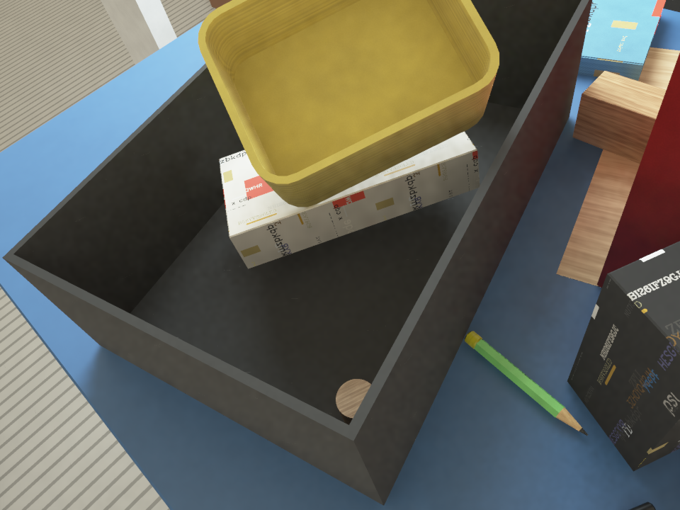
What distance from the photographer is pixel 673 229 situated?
30.9 cm

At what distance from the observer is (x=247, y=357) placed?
0.41 m

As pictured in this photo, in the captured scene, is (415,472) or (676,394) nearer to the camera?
(676,394)

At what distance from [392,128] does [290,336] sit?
178mm

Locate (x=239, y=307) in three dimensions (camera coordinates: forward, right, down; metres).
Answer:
(0.434, -0.081, 0.042)

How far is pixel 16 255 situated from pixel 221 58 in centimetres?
18.7

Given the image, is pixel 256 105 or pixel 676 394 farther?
pixel 256 105

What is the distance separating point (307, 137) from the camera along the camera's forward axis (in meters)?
0.38

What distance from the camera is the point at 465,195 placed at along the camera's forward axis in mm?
463

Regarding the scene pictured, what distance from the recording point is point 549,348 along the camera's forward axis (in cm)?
37.1

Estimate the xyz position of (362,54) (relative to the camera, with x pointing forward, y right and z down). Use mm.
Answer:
(387, 16, -144)

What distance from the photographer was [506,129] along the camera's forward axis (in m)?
0.50

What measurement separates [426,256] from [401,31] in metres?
0.17

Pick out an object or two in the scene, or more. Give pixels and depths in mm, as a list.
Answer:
- bin (346, 84): 386 mm

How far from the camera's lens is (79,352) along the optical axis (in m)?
0.44

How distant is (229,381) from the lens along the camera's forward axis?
0.28 m

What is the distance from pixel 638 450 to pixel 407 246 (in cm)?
21.3

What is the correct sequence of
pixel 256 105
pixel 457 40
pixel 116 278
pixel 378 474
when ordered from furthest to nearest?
1. pixel 116 278
2. pixel 256 105
3. pixel 457 40
4. pixel 378 474
